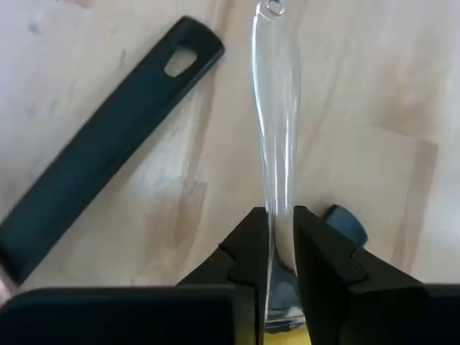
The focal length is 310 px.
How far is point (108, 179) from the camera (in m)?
0.126
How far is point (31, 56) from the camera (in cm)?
13.6
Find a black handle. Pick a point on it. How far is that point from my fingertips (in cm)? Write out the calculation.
Where the fingertips would meet: at (286, 223), depth ≈ 10.9 cm
Black handle: at (149, 92), depth ≈ 13.1 cm
Ahead = object depth - fingertip depth = 13.1 - 10.9 = 2.2 cm
Right of the fingertips ≈ -5.5 cm
Down from the fingertips ≈ -5.1 cm
Distance = √(ahead² + right² + down²) = √(2.2² + (-5.5)² + (-5.1)²) = 7.8 cm
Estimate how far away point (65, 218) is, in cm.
11.8
